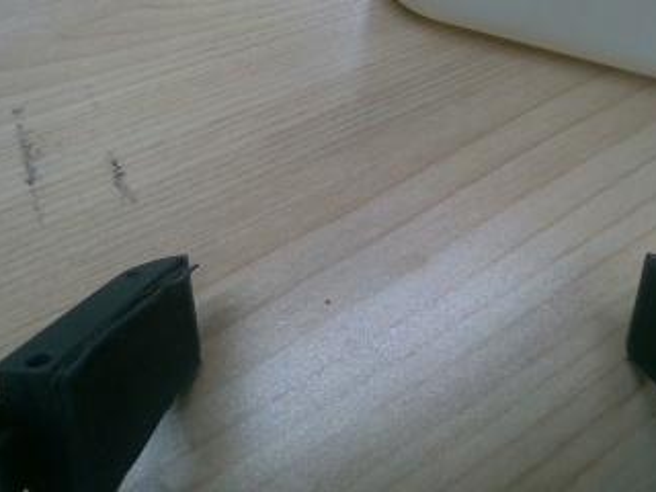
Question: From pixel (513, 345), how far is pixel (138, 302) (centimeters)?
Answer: ~7.5 centimetres

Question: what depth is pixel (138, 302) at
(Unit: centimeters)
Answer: That's 7.3 centimetres.

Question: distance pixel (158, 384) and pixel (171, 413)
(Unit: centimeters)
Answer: Somewhere around 2.3 centimetres.

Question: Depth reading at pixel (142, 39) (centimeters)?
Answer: Its depth is about 14.7 centimetres.

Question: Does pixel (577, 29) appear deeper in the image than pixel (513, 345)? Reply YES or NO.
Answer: YES

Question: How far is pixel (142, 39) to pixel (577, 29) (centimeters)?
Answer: ~14.0 centimetres

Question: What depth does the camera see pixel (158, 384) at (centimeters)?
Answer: About 7.7 centimetres from the camera.

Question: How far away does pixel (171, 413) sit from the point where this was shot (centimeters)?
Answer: About 9.6 centimetres.

